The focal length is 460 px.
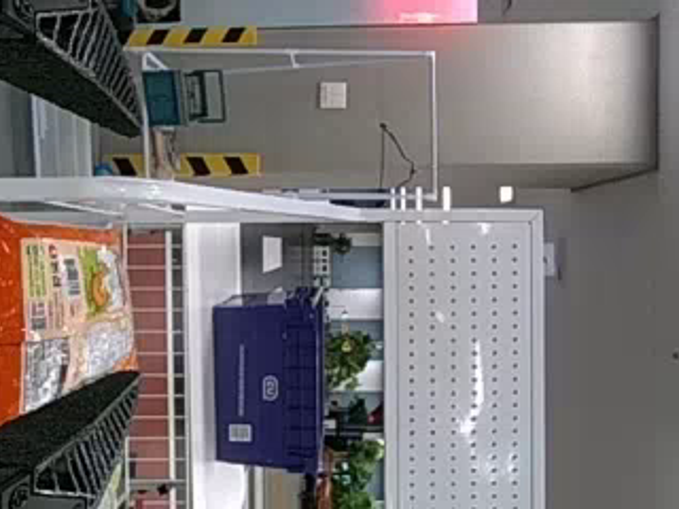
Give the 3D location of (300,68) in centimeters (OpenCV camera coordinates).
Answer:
(-18.7, -88.0, 216.4)

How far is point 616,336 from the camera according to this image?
2.522 meters

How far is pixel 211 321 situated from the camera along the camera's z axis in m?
1.400

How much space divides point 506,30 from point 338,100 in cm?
84.6

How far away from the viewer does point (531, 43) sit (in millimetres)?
2153

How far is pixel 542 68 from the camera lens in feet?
7.061

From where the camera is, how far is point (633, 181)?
236.0 centimetres

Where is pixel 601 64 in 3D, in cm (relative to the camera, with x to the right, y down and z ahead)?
(121.2, -88.1, 214.6)

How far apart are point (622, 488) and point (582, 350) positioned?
765 mm

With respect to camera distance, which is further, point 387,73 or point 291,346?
point 387,73

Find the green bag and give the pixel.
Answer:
[115,484]

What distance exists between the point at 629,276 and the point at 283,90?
1994 mm

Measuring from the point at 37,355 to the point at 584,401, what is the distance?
3164 millimetres

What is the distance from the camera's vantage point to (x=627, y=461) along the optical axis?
7.968 feet

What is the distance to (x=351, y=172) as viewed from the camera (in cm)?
222.2

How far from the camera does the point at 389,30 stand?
2175 mm

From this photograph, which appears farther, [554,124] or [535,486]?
[554,124]

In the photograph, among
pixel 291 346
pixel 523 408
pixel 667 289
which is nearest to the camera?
pixel 523 408
